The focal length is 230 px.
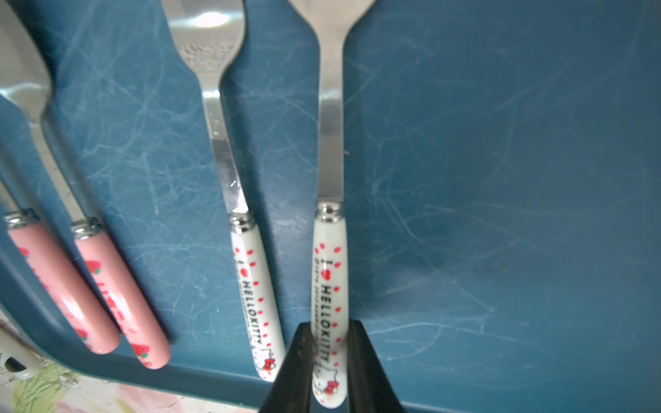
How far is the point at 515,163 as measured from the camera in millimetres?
70

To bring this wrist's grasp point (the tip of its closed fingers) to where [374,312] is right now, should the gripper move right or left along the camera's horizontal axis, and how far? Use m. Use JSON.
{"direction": "right", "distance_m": 0.020}

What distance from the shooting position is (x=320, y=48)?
6.6cm

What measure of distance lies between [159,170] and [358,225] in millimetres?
79

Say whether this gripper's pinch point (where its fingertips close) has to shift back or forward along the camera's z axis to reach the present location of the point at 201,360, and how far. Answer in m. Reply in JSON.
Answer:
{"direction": "forward", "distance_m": 0.049}

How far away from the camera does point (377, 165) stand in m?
0.076

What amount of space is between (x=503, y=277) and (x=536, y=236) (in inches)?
0.69

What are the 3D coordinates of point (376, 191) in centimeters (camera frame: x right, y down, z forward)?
(1.7, -0.3, 7.9)

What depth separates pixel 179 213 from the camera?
0.096 m

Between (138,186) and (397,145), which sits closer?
(397,145)

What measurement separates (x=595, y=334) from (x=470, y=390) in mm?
56

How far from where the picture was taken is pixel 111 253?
0.346ft

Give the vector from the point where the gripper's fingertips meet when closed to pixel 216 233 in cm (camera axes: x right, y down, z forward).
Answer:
(-4.7, -3.9, 0.2)

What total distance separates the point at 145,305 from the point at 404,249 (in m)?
0.133

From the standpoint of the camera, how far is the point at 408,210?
0.261 ft

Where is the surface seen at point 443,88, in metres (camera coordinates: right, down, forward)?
(0.033, -0.030, 0.065)

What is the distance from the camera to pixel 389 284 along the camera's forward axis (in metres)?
0.093

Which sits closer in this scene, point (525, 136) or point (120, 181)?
point (525, 136)

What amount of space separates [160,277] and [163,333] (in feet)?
0.127

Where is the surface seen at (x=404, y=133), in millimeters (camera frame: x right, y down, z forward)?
(23, -20, 71)

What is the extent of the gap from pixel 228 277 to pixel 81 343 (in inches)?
5.81

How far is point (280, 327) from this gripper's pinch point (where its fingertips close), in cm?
2.6

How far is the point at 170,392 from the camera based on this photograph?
150 millimetres

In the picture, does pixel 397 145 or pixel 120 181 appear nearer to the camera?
pixel 397 145

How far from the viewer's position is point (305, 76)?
69 millimetres
